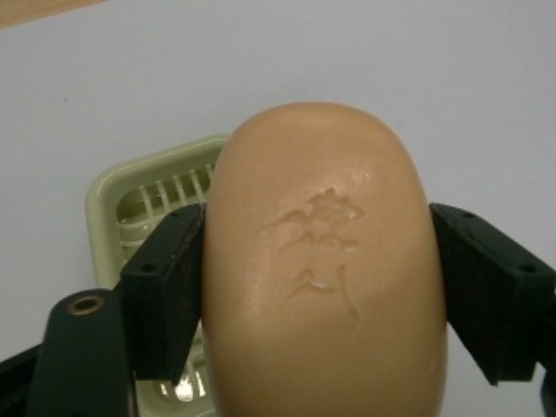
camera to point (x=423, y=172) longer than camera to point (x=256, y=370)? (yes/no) Yes
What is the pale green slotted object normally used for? holding and draining soap
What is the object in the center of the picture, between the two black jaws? a bar of soap
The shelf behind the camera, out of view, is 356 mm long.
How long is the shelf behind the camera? 356 mm
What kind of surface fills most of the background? It is a plain, pale grey or white flat surface.
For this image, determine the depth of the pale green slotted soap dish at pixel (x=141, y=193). 18.9 centimetres
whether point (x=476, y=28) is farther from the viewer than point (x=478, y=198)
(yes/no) Yes
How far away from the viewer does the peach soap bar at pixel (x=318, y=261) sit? 7.6 centimetres
